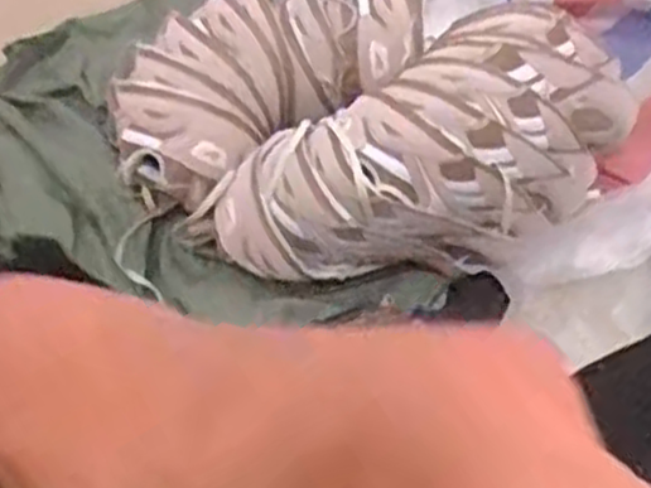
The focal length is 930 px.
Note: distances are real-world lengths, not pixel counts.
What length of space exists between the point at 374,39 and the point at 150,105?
24.8 cm

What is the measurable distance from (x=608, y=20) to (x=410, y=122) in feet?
1.56

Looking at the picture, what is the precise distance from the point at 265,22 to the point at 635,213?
1.464 feet

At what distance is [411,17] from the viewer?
99.4cm

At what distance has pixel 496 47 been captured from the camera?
0.89 metres

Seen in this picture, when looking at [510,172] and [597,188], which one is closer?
[510,172]

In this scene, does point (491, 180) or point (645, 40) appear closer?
point (491, 180)

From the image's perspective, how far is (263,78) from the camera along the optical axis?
3.377 feet

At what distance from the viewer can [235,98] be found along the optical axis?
3.397ft

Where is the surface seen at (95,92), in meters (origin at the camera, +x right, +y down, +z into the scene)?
(-0.294, -0.194, 1.221)

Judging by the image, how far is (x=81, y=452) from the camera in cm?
13.5

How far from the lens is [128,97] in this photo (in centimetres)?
99.0

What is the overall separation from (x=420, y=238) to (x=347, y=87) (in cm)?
22.6

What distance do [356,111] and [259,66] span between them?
16.7 centimetres

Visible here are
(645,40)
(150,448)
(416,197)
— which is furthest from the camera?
(645,40)

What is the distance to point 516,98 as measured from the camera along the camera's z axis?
864 millimetres

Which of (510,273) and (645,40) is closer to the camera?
(510,273)

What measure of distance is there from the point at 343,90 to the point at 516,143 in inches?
9.39

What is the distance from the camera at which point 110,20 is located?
1348 millimetres

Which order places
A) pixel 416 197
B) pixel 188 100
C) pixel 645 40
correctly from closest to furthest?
pixel 416 197, pixel 188 100, pixel 645 40

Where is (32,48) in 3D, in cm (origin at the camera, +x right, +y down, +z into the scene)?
(-39.8, -26.7, 130.3)

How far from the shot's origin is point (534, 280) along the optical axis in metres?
0.92

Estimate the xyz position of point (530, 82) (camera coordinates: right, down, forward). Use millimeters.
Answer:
(198, -156, 887)
